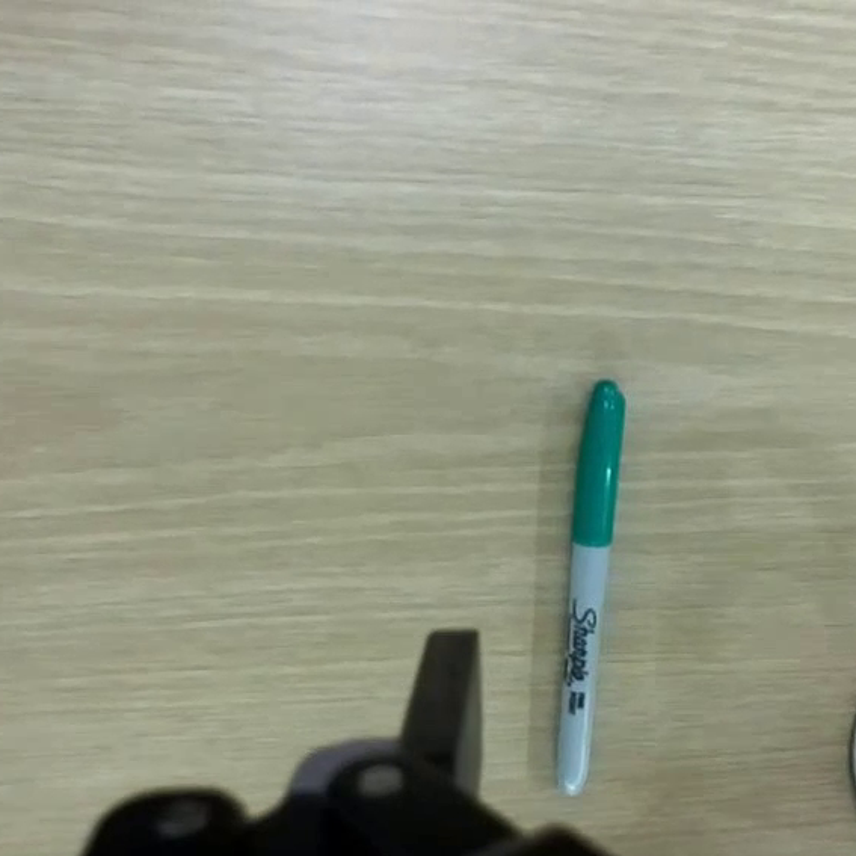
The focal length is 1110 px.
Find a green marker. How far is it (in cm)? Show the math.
Pixel: (595, 485)
Edges: (567, 793), (606, 381)
Apparent span = √((606 − 567)² + (793 − 381)²) = 414 px
True span ≈ 13.7 cm
Distance = focal length × true span / apparent span = 1110 × 13.7 / 414 = 36.7 cm
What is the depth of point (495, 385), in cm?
34.5
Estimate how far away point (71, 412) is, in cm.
32.6
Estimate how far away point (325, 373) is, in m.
0.336
